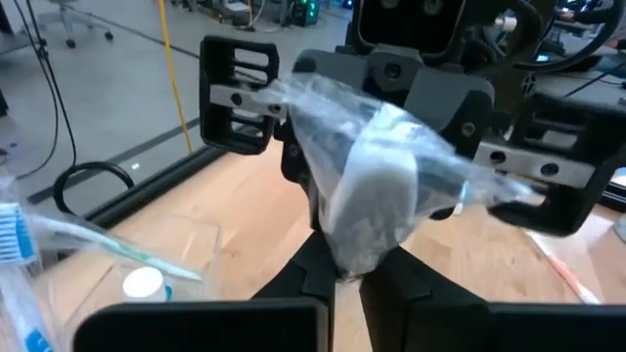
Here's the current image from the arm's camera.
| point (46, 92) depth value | 2.08 m |
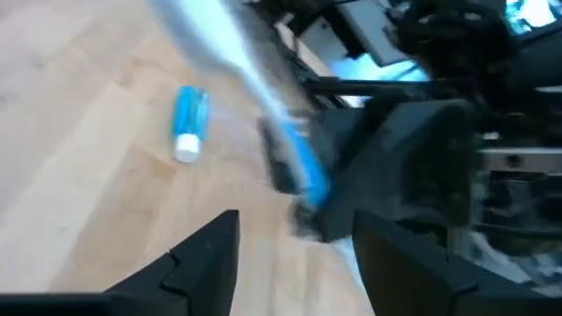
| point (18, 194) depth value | 0.22 m |
